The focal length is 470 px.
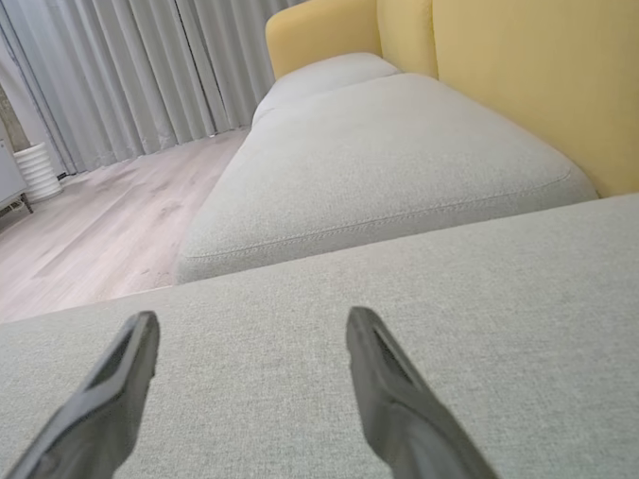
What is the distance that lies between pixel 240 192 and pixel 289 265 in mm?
336

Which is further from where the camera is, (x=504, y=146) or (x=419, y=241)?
(x=504, y=146)

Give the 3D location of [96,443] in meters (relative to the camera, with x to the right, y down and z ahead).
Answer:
(-0.035, 0.032, 0.067)

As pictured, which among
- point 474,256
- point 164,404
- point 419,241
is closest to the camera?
point 164,404

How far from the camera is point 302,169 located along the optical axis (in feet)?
2.474

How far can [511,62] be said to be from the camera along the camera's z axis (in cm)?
89.2

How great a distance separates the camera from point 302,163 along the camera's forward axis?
78.3 centimetres

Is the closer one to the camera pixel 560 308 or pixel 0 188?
pixel 560 308

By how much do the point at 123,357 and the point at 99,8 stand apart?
12.991 ft

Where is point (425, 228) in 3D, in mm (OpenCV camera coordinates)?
(128, -12, 604)

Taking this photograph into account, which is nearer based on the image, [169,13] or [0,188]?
[0,188]

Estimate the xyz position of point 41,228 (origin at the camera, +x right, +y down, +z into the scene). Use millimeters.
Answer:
(-1506, -72, 2355)

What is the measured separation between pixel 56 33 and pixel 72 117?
60.3 centimetres

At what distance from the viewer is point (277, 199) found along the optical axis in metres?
0.682

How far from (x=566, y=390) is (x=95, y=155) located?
13.233 feet

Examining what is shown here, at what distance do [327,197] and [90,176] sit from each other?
334.6 centimetres

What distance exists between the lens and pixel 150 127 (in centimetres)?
361.7

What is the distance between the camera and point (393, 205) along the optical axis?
0.612 metres

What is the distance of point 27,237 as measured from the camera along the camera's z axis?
7.466ft

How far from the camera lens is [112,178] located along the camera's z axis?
3.149m

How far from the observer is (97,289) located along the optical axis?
56.40 inches

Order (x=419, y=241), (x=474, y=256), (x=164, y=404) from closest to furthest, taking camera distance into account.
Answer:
(x=164, y=404) → (x=474, y=256) → (x=419, y=241)

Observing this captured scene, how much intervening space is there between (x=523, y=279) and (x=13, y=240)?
2.614 m
